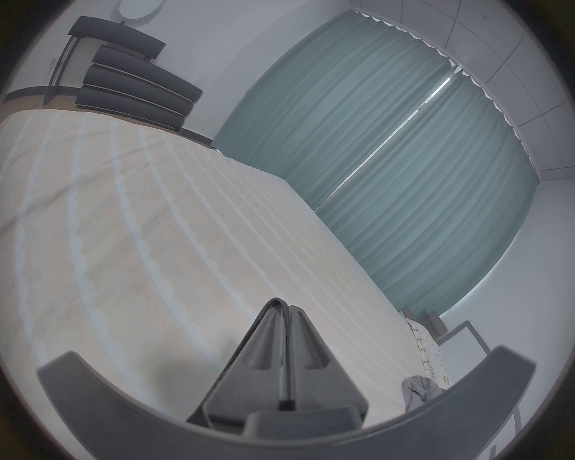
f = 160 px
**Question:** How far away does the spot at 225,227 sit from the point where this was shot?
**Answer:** 28.9 cm

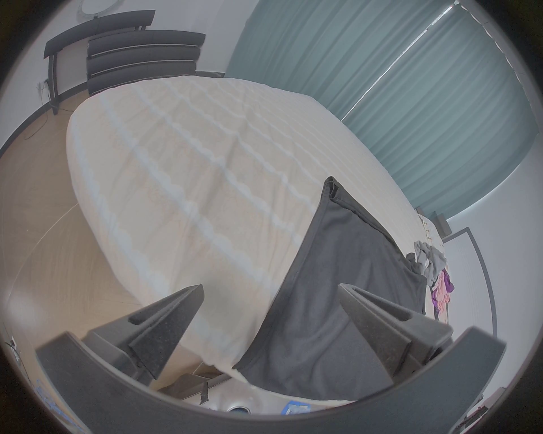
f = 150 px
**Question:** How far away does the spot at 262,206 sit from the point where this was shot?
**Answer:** 20.1 cm

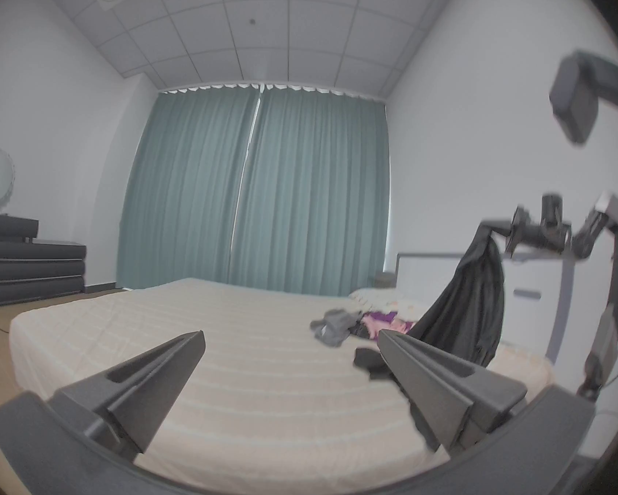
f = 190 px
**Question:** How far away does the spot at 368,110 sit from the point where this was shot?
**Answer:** 213.4 cm

